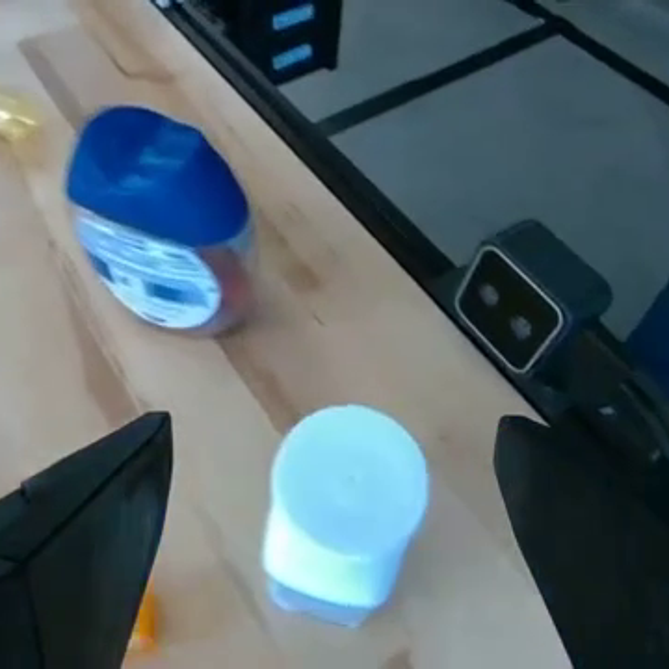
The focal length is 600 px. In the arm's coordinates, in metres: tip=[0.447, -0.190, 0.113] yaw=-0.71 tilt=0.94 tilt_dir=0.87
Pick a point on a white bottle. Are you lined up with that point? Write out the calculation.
White bottle: at (348, 471)
Going straight down, the gripper lands at: (337, 516)
Offset right in the image ~ 0.004 m
Offset up in the image ~ 0.011 m
Image right, in the arm's axes = (cos(yaw), sin(yaw)) = (cos(-0.71), sin(-0.71)) = (0.758, -0.652)
Image up, in the arm's axes = (-sin(yaw), cos(yaw)) = (0.652, 0.758)
Move = offset right * image right + offset up * image up = 0.004 * (0.758, -0.652) + 0.011 * (0.652, 0.758) = (0.010, 0.006) m
Target = tip + move = (0.447, -0.190) + (0.010, 0.006) = (0.457, -0.184) m
Length of the move = sqrt(0.010**2 + 0.006**2) = 0.012 m
Lined up (within 0.02 m)? 0.012 < 0.02, so yes
